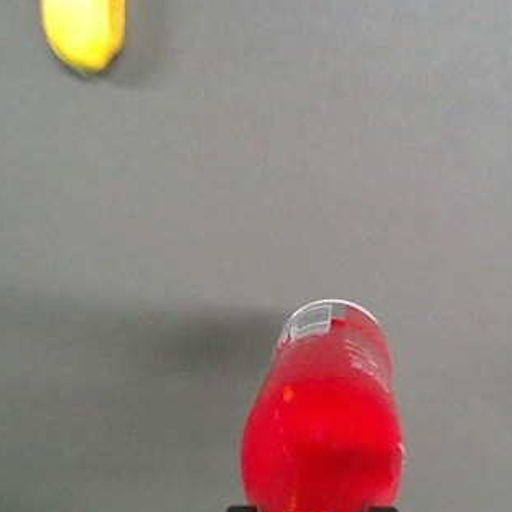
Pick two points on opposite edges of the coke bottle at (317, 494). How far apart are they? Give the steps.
Actual span: about 3.8 cm
Opposite edges: (246, 494), (395, 494)
Apparent span = 395 - 246 = 149 px
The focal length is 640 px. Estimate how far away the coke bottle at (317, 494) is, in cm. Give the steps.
Depth = focal length * actual span / apparent span = 640 * 3.8 / 149 = 16.3 cm
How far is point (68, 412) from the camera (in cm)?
48.8
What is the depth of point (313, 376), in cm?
18.4
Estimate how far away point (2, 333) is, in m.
0.467
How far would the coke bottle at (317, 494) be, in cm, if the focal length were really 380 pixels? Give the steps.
Depth = focal length * actual span / apparent span = 380 * 3.8 / 149 = 9.7 cm
